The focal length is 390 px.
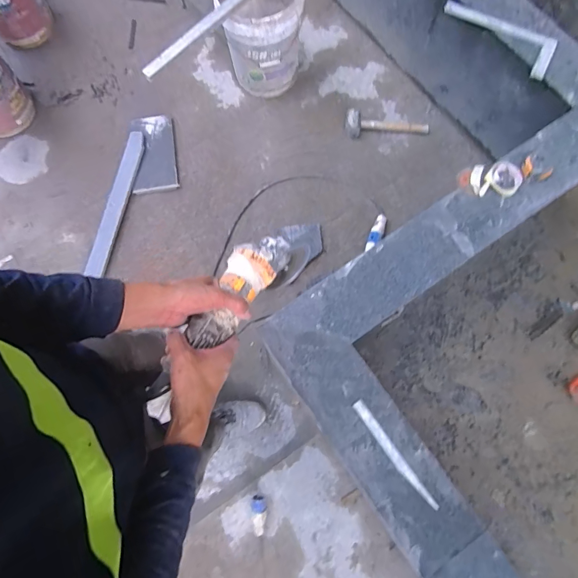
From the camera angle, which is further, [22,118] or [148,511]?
[22,118]

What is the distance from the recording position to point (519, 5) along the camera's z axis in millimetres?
1327

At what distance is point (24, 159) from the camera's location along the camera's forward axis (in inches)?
68.99

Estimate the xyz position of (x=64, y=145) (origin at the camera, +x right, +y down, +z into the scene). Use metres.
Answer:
(-1.021, -0.653, 1.775)

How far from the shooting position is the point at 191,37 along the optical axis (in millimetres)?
1349

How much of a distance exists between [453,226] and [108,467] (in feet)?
3.401

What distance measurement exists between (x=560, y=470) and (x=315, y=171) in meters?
1.537

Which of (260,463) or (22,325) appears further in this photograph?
(260,463)

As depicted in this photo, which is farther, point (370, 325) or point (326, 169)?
point (326, 169)

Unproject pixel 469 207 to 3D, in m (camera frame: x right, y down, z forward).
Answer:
(0.512, -0.232, 1.104)

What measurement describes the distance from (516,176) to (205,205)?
1.135 m

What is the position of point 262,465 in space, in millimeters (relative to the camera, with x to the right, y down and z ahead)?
(-94, 617, 1361)

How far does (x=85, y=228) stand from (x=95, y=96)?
684 mm

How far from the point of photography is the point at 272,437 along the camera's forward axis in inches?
54.67

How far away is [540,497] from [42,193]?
2381mm

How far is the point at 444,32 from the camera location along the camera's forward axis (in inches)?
60.26

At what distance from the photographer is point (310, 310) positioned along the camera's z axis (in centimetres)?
103.9

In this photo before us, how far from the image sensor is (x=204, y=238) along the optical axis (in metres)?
1.593

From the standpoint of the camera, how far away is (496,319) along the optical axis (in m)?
1.678

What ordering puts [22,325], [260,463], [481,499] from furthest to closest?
[481,499], [260,463], [22,325]

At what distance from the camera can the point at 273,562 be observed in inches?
50.97

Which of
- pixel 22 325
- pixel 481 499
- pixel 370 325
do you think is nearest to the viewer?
pixel 22 325

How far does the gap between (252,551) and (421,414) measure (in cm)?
80.4
